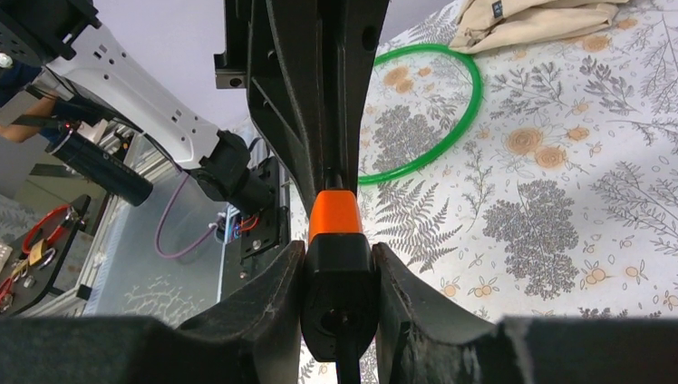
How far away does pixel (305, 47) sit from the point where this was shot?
Roughly 0.154 meters.
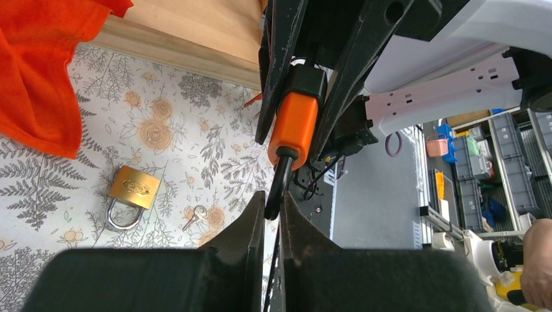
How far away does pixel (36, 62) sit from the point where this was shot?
Roughly 0.308 meters.
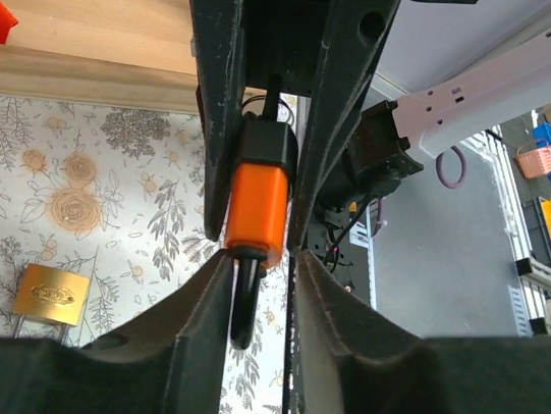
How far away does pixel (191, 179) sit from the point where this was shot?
Roughly 0.472 meters.
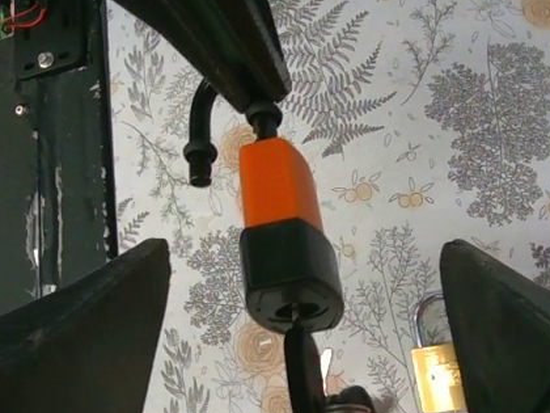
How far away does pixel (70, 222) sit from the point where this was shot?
Roughly 0.468 meters.
